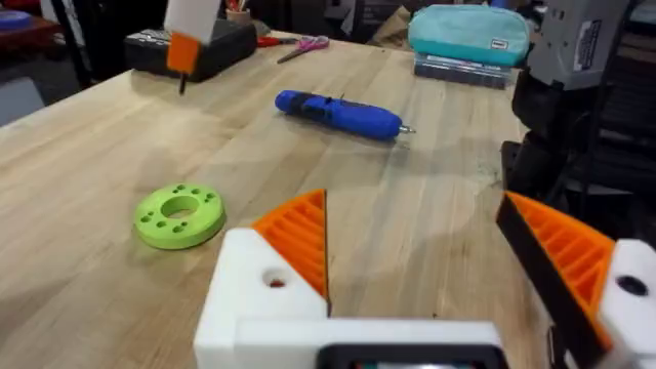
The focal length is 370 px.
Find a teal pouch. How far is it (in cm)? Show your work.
Pixel: (469, 32)
Edges: (410, 22), (529, 41)
Apparent size = √((529 − 410)² + (41 − 22)²) = 121 px
Physical size ≈ 23.3 cm
Depth = focal length × physical size ÷ apparent size = 370 × 23.3 ÷ 121 = 71.2 cm
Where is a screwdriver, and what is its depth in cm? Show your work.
Pixel: (367, 121)
Edges: (274, 102), (414, 130)
Apparent size = √((414 − 274)² + (130 − 102)²) = 143 px
Physical size ≈ 22.8 cm
Depth = focal length × physical size ÷ apparent size = 370 × 22.8 ÷ 143 = 59.0 cm
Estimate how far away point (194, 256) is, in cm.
36.9
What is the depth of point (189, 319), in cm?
31.4
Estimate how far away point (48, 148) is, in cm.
50.8
